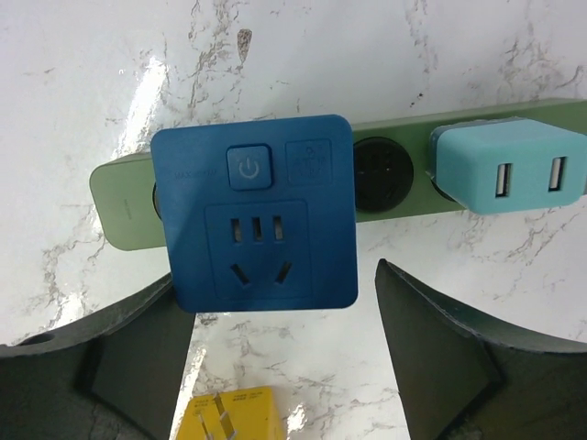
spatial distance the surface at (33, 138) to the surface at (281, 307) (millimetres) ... 174
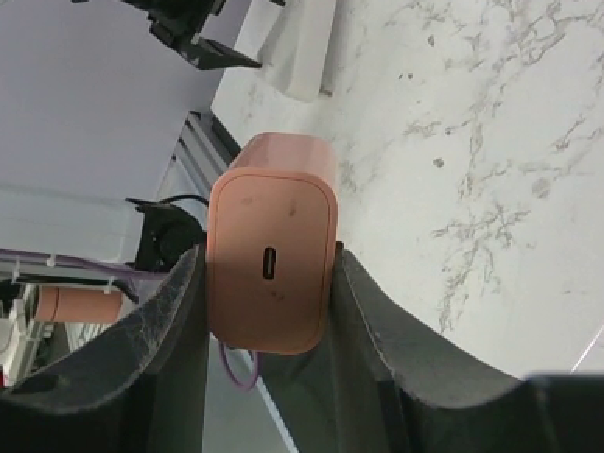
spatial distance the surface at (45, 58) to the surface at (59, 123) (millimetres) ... 95
